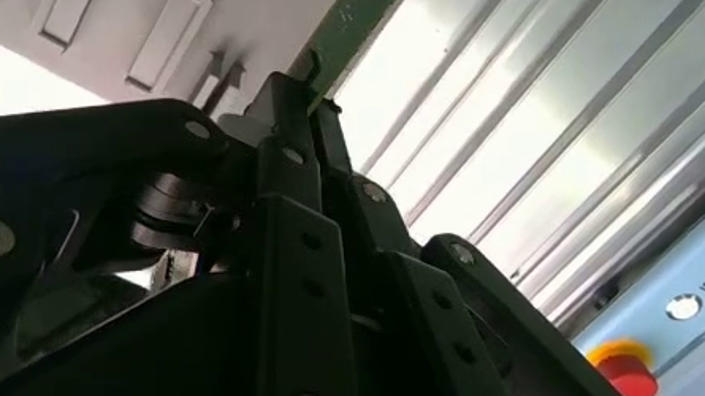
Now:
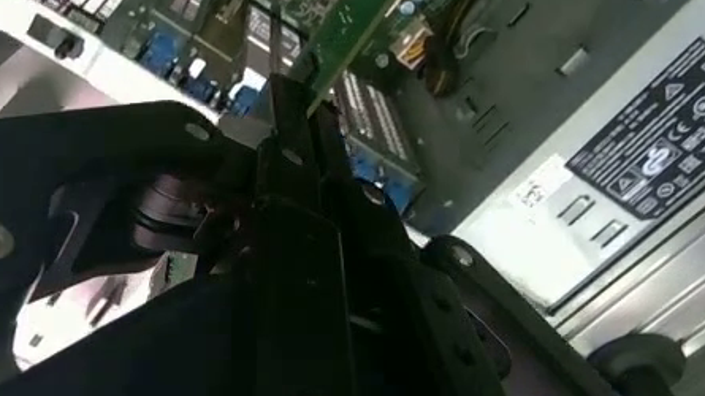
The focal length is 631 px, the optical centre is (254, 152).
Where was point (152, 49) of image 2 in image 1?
out of view
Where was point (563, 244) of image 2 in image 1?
out of view
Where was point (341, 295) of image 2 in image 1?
on the gripper
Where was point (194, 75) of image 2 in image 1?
out of view
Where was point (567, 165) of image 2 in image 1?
out of view
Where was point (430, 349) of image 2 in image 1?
on the gripper
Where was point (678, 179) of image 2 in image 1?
out of view
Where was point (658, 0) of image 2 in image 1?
out of view
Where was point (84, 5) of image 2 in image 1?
out of view
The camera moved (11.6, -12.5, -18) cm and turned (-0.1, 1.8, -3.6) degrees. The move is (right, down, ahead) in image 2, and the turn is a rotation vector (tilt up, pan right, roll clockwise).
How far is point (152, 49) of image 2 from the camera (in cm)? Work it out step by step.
Match in image 1: out of view, so can't triangulate
Depth by eye ≈ 25.1 cm
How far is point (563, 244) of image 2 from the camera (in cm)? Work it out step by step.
Match in image 1: out of view, so can't triangulate
Depth by eye ≈ 26.2 cm
